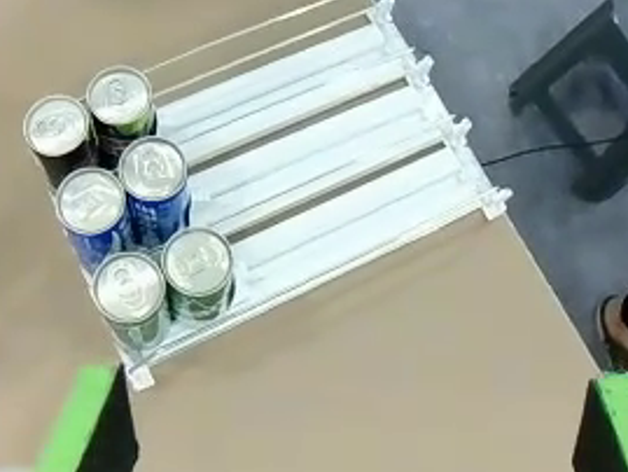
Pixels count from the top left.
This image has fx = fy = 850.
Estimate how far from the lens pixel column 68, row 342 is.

70.9 centimetres

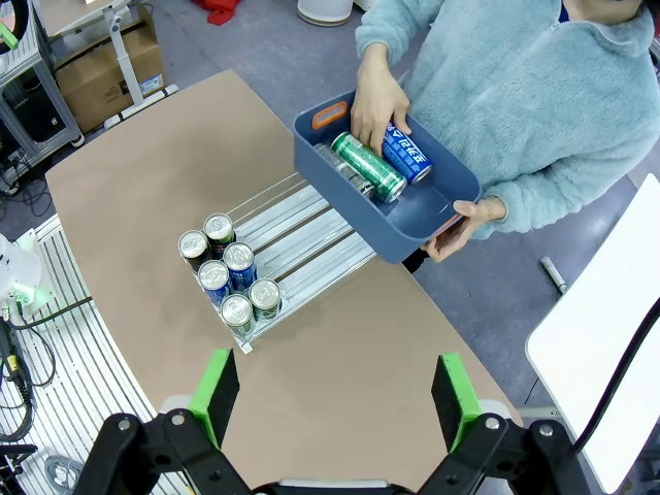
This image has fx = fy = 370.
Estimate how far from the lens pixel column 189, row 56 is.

204.1 centimetres

